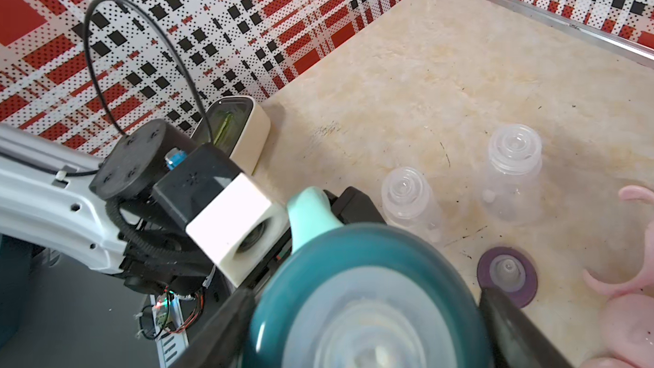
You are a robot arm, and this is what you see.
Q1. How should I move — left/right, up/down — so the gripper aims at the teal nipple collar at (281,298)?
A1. 2.1 centimeters left and 2.0 centimeters up

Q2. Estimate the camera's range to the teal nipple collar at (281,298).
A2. 7.8 centimeters

